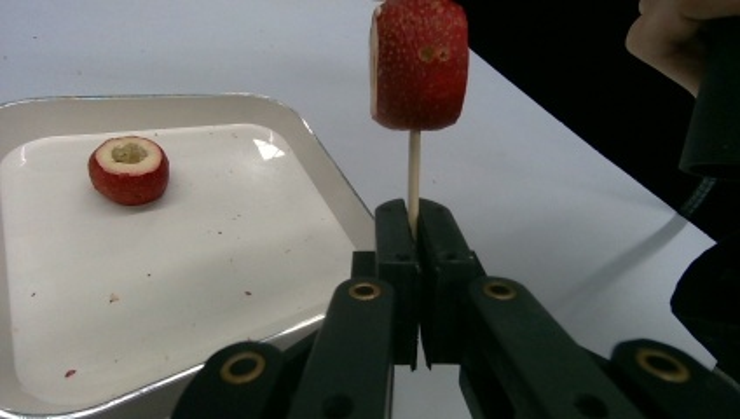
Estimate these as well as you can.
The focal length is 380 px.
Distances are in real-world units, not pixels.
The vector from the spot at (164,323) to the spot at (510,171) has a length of 0.269 m.
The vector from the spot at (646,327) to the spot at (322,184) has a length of 0.219 m.
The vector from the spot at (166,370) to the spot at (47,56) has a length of 0.211 m.
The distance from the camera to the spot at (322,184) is 0.217 m.
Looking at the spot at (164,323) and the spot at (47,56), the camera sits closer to the spot at (164,323).
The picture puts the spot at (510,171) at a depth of 0.313 m.
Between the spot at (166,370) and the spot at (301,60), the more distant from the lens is the spot at (301,60).
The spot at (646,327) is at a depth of 0.235 m.
